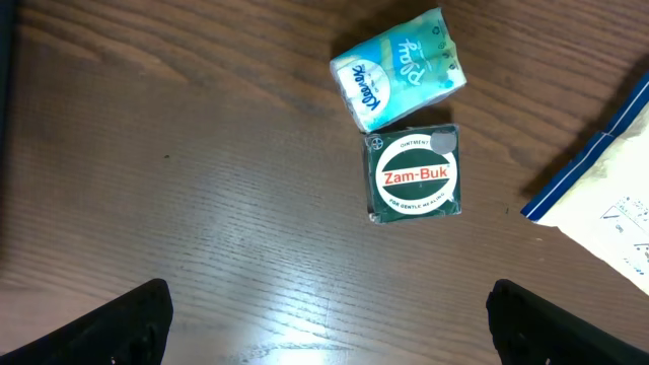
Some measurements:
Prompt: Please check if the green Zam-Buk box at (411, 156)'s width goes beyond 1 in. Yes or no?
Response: Yes

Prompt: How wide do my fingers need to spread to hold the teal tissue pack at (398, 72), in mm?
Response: Around 50 mm

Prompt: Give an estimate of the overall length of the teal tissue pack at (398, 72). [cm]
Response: Around 7.5 cm

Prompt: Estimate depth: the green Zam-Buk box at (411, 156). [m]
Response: Around 0.222 m

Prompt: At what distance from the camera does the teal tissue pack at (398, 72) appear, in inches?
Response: Around 8.0 in

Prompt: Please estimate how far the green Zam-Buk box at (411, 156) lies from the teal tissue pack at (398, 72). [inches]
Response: Around 2.2 in

